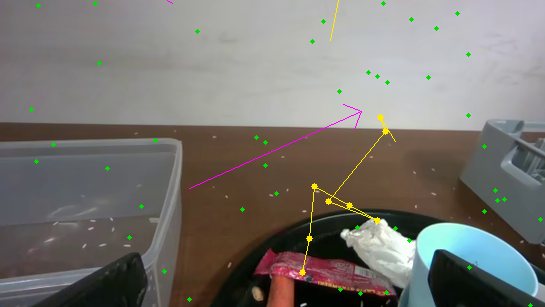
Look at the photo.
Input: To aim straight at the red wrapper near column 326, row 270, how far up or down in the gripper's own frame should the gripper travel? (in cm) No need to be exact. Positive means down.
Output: +13
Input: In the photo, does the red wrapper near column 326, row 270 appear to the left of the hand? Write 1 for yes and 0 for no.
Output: 0
